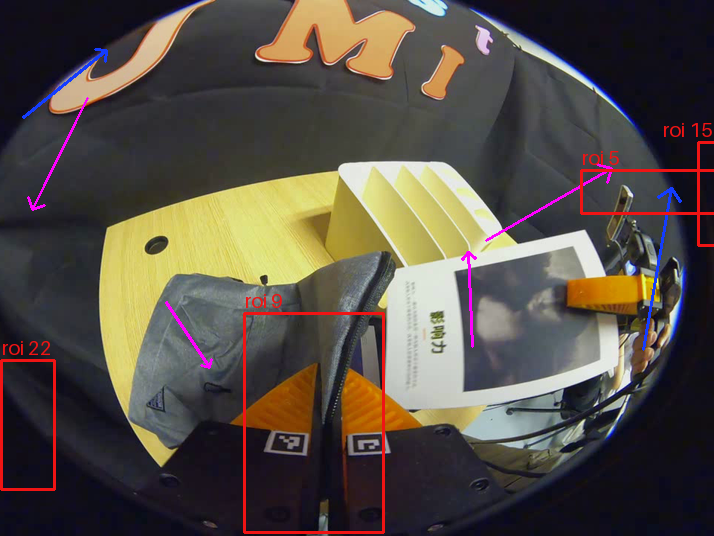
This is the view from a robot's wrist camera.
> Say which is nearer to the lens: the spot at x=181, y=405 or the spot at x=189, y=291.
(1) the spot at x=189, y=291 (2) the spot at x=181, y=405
(2)
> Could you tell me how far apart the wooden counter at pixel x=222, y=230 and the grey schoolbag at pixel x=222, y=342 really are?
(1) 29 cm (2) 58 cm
(1)
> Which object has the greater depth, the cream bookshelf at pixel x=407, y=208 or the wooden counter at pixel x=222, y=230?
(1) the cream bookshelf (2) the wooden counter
(2)
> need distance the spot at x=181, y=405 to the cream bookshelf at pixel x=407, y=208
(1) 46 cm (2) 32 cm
(1)
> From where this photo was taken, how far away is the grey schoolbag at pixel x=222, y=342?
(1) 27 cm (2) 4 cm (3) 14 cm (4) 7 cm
(1)
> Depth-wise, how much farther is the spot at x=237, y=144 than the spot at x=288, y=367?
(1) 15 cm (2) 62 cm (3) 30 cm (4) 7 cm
(1)
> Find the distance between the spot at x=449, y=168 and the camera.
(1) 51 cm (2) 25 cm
(1)
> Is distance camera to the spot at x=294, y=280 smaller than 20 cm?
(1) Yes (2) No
(2)
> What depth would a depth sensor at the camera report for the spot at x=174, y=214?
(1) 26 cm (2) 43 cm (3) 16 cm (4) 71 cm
(2)
